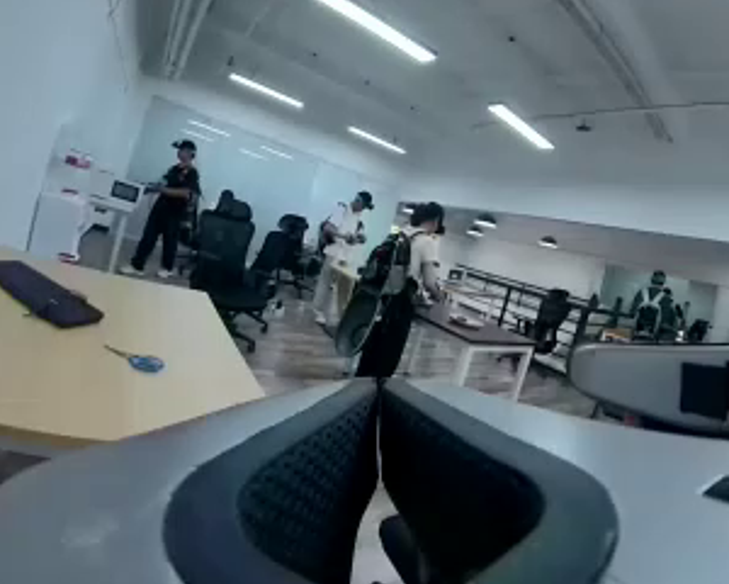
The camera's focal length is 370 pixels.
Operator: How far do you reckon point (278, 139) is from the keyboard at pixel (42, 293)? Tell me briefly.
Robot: Straight line: 4.82 metres.
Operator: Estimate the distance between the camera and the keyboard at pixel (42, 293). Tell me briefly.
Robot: It's about 0.81 metres away.
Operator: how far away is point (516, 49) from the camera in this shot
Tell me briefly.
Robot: It's roughly 3.20 metres from the lens.
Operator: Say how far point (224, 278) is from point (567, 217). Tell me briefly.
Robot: Looks like 4.49 metres.
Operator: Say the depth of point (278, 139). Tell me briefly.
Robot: That's 5.04 metres.
